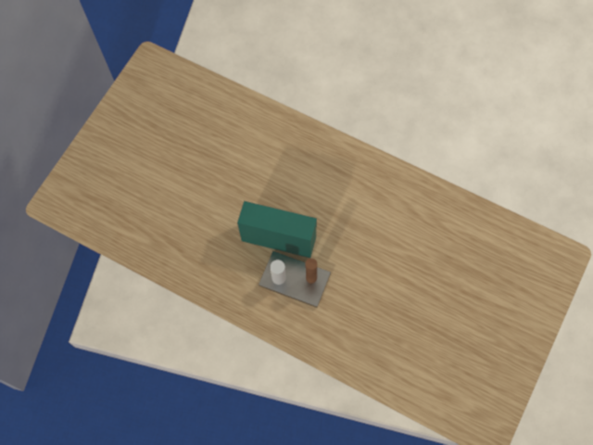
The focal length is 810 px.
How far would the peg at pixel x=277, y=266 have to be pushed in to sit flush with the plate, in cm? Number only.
4.0
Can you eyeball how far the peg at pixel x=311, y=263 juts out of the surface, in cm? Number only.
5.1
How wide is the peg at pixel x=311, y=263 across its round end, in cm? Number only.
1.3
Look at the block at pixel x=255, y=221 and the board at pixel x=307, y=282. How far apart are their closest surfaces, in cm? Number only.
0.4
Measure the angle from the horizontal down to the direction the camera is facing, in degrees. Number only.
69
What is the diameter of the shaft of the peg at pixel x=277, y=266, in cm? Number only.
1.6
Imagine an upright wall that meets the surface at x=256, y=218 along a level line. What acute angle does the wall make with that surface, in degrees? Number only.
90
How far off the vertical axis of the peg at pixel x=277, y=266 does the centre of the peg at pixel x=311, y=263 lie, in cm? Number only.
3.7
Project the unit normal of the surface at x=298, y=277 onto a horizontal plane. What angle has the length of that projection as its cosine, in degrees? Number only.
90
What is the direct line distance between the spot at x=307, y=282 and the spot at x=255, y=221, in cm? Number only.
9.3
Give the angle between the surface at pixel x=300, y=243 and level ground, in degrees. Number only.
90
